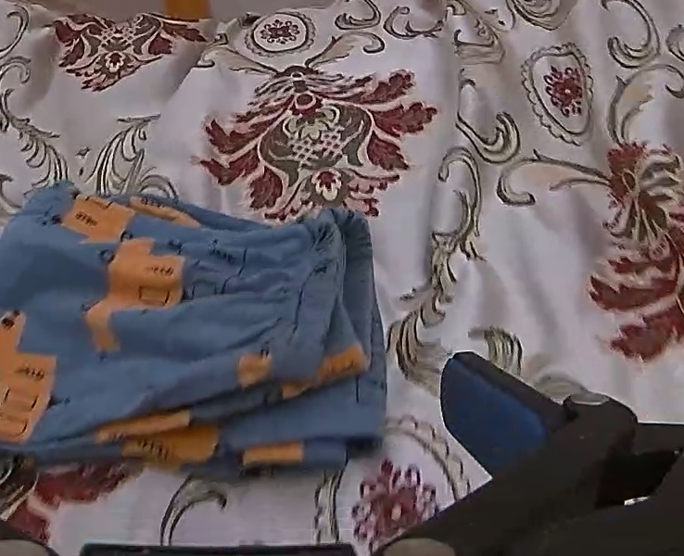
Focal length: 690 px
Is the surface at [639, 18] nearer to the camera than the surface at [54, 37], or the other way round?
=> surface at [639, 18]
Report the depth value at the surface at [674, 168]. Give it in cm. Round it. Leave out the unit.
=> 37
At what distance from the camera does the surface at [535, 97] appear in cm? Round it. Leave out the unit.
=> 45
Guess how far the surface at [411, 135] is from the lens. Give it in cm. Round it. Leave out the unit.
=> 46
How far from the camera would you say the surface at [464, 53] is in cm? Round it. Leave out the unit.
=> 46
I want to know how far the surface at [666, 30] is from the camera. Give it in cm. Round it. Leave out the unit.
=> 43
